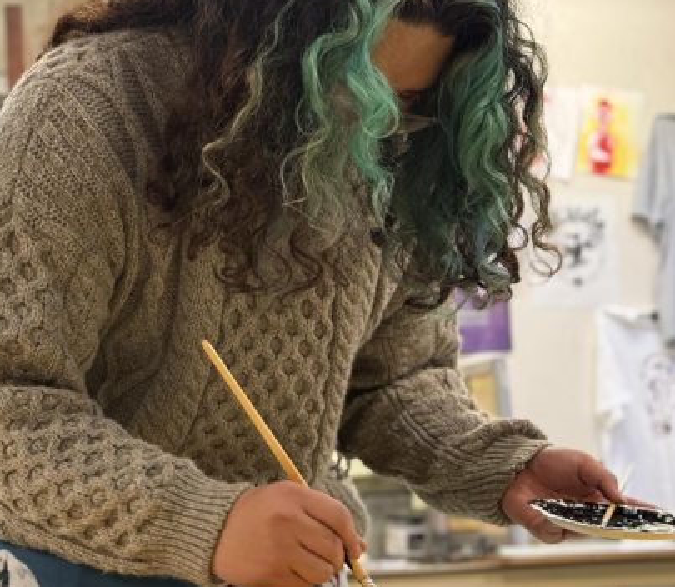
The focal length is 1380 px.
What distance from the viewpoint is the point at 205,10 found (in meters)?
1.14

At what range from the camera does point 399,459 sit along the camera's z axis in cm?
143

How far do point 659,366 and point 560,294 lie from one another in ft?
1.42

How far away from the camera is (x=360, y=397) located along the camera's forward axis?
1475 mm

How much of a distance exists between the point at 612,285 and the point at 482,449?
3.69m

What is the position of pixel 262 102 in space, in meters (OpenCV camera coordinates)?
(-0.06, -0.15, 1.08)

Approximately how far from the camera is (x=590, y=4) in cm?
504

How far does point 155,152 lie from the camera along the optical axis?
115 cm

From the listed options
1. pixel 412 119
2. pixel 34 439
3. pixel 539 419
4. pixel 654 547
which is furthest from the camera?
pixel 539 419

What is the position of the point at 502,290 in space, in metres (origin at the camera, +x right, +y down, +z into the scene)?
(0.15, 0.00, 1.28)

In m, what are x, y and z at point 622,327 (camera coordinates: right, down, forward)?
(1.01, 0.12, 4.89)

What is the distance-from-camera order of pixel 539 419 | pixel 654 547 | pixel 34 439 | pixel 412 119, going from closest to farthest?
1. pixel 34 439
2. pixel 412 119
3. pixel 654 547
4. pixel 539 419

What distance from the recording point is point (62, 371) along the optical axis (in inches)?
42.1

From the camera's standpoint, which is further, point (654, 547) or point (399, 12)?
point (654, 547)

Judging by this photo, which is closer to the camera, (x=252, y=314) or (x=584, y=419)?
(x=252, y=314)

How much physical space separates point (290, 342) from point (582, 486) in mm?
304

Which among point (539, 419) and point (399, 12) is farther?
point (539, 419)

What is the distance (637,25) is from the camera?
5.08 meters

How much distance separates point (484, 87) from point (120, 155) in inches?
12.3

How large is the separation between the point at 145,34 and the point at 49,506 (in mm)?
432

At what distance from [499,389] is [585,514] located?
2.31 metres

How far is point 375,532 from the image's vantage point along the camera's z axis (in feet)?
15.4

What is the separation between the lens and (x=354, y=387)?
1487 mm
